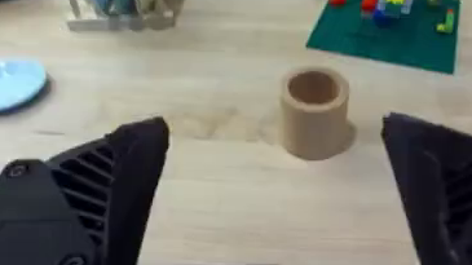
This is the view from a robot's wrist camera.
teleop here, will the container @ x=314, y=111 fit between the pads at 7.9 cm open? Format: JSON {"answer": true}
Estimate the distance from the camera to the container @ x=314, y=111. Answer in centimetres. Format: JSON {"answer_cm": 37.1}
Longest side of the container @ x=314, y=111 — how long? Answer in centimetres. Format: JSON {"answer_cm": 7.9}
